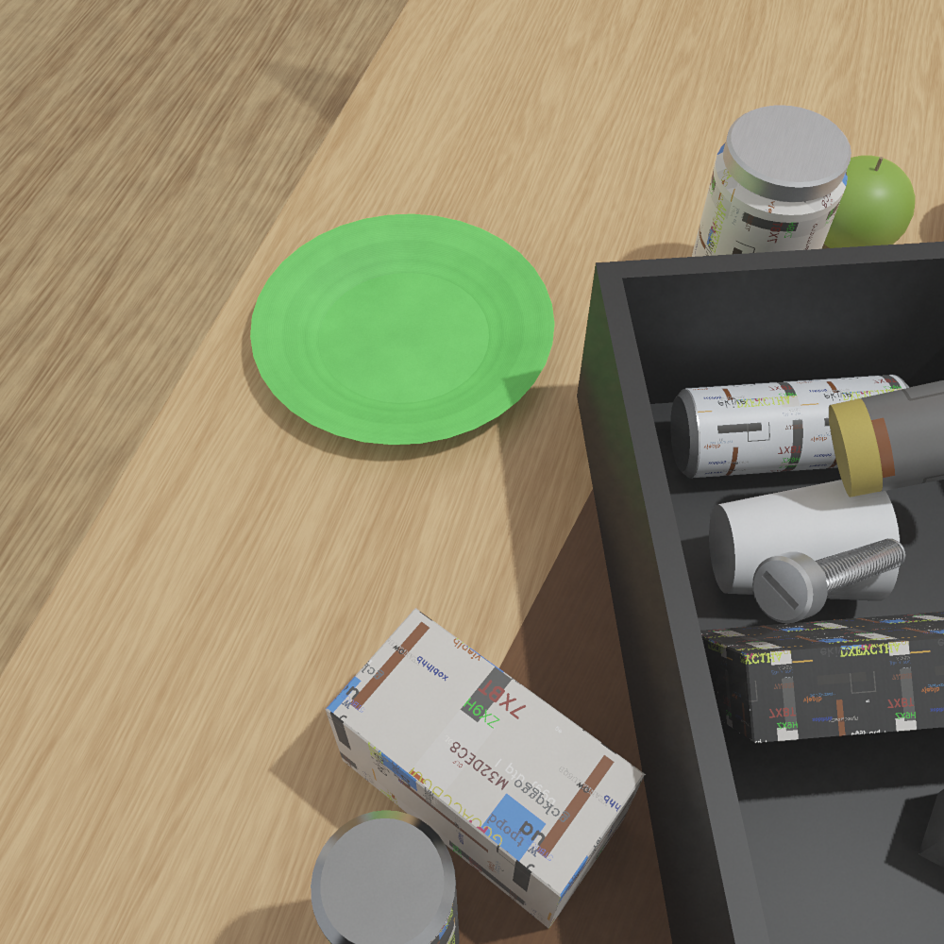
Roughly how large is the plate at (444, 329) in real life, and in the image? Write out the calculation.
Real size: about 19.7 cm
Edge pixels: (251, 329), (553, 329)
Size in the image = 553 - 251 = 302 px
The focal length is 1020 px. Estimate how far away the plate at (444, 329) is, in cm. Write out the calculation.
Depth = focal length * real size / size in the image = 1020 * 19.7 / 302 = 66.5 cm
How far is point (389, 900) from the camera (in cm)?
36.8
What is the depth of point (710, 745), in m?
0.414
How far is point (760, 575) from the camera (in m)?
0.462
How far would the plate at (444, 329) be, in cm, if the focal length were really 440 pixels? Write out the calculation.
Depth = focal length * real size / size in the image = 440 * 19.7 / 302 = 28.7 cm
